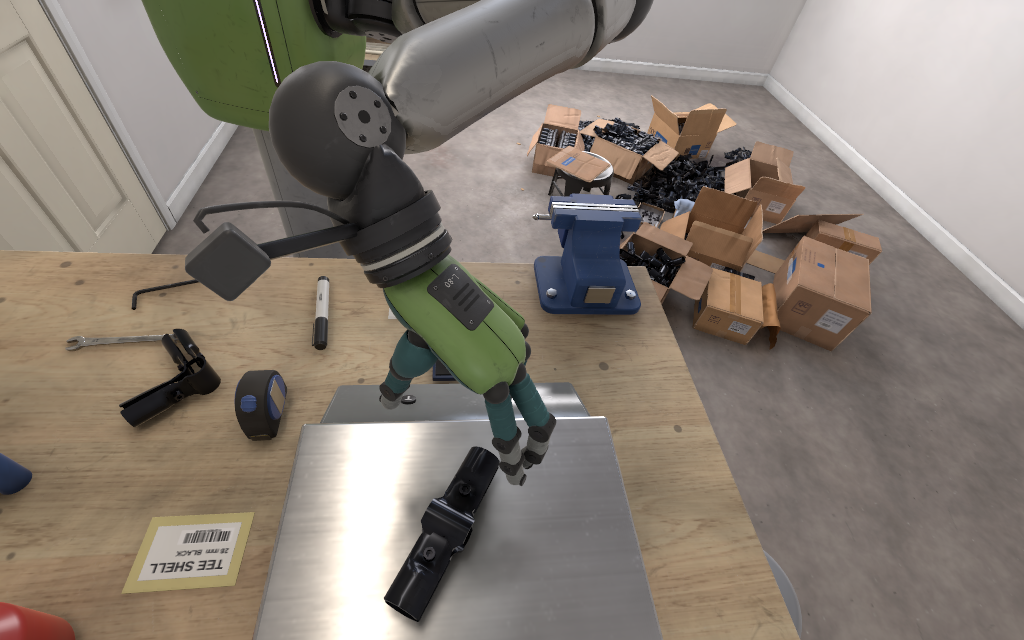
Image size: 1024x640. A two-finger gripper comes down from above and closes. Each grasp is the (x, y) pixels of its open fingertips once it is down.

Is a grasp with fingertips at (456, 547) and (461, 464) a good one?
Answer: No

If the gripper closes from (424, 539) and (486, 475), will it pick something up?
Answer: No

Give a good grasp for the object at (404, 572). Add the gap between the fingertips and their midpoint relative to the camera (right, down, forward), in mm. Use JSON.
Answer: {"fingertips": [[417, 512], [479, 544]], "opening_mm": 62, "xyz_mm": [-56, 182, 397]}

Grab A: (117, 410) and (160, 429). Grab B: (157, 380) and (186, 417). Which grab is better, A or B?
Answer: B

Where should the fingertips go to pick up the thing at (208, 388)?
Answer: [[154, 380], [197, 410]]

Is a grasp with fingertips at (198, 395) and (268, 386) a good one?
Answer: No

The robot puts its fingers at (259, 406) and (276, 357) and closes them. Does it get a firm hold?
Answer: No

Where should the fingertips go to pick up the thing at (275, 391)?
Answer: [[226, 393], [295, 408]]

